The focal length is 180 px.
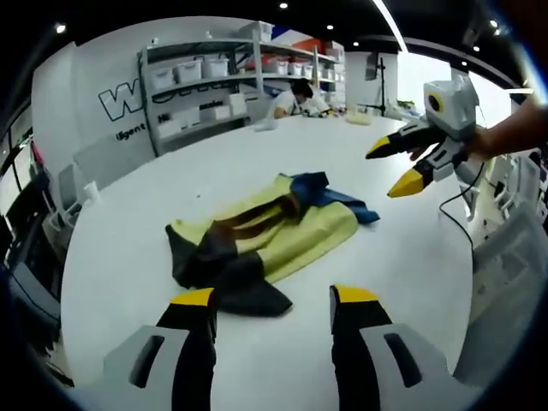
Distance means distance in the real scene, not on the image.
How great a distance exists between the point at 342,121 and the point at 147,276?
135.2 cm

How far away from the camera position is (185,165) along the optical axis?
0.612 meters

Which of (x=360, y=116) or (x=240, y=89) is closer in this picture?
(x=360, y=116)

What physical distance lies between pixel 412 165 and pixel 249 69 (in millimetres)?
2831

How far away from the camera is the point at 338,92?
12.432 feet

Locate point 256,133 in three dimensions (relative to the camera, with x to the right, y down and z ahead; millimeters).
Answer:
(-114, -389, 922)

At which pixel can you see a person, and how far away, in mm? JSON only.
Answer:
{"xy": [299, 97], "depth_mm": 1474}

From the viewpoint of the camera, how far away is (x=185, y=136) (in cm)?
215.0

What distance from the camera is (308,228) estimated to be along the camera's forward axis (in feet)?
0.906

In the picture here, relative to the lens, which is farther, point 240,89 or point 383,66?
point 240,89

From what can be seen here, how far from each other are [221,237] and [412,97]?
5.805 meters

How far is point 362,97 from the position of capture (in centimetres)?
382.9

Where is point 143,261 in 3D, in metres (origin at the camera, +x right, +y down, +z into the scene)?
(-0.240, 0.100, 0.250)

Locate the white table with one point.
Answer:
(120, 257)

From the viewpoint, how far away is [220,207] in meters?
0.369

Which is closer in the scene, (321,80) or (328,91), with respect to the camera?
(321,80)

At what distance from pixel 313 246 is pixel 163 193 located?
1.407ft

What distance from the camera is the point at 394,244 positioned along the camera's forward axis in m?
0.251

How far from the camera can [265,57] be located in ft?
8.032
